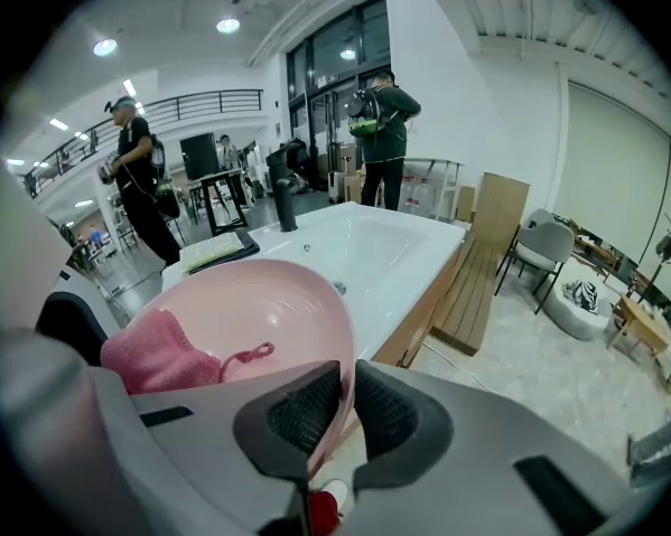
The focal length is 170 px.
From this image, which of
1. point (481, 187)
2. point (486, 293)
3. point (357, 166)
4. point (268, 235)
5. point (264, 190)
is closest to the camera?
point (268, 235)

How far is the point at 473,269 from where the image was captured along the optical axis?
4.466 ft

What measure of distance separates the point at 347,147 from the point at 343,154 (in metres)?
0.21

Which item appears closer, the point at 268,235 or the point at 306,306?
the point at 306,306

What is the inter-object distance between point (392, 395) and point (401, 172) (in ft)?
6.19

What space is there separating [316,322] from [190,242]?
3133mm

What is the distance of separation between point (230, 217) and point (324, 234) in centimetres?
303.3

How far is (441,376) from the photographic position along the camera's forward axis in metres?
0.73

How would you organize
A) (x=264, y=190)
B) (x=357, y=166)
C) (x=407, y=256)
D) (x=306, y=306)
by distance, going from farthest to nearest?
1. (x=264, y=190)
2. (x=357, y=166)
3. (x=407, y=256)
4. (x=306, y=306)

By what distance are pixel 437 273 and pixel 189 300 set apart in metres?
0.34

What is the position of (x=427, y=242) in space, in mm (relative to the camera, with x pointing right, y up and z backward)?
(192, 56, -327)

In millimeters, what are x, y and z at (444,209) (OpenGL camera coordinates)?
(1458, 815, -2005)

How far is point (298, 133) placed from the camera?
4022 millimetres

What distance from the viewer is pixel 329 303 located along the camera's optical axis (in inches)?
5.74

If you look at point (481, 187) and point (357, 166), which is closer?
point (481, 187)

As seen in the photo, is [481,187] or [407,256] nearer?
[407,256]

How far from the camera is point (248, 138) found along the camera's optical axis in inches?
167.29

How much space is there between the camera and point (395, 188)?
1.58 meters

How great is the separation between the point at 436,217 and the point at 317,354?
2.14 meters

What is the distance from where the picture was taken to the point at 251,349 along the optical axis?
0.508 feet

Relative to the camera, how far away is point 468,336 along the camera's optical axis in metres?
0.81

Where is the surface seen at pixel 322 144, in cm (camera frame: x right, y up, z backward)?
(-36.2, 303.0, -372.0)

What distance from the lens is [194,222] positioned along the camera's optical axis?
3.05 metres
